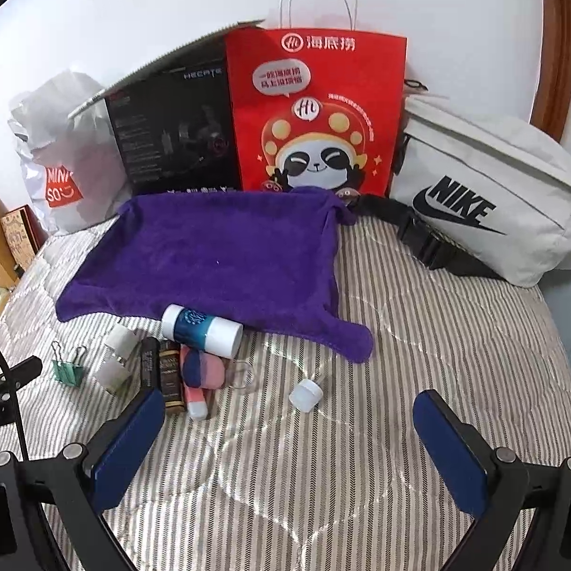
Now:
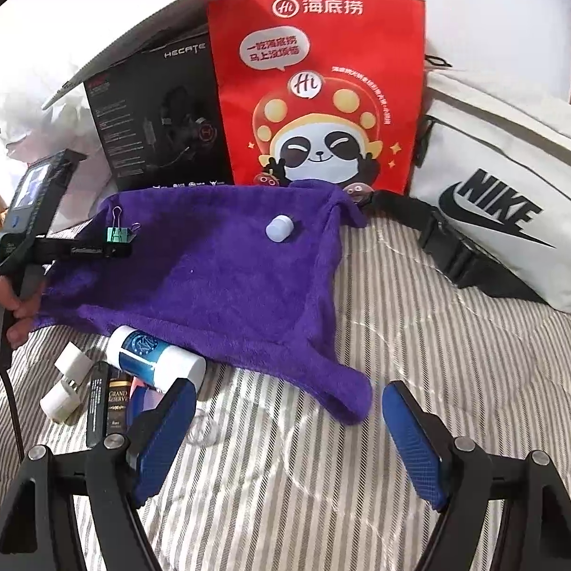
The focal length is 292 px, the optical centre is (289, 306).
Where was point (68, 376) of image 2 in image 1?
[117, 353]
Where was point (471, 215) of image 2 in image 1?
[439, 212]
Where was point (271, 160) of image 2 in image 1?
[276, 170]
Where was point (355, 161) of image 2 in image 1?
[345, 171]
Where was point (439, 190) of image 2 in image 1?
[413, 192]
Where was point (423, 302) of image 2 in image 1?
[402, 281]
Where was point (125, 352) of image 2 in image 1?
[179, 324]
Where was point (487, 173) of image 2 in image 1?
[452, 179]
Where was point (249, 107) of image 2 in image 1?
[258, 126]
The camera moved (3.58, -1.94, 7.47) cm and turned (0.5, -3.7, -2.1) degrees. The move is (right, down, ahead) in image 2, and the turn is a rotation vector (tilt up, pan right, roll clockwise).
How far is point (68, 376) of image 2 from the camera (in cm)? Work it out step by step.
Match in image 1: (117, 353)
Lens distortion: too large to triangulate
Depth ≈ 20.3 cm
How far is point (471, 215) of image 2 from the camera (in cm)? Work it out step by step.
Match in image 1: (439, 212)
Lens distortion: too large to triangulate
Depth ≈ 26.4 cm
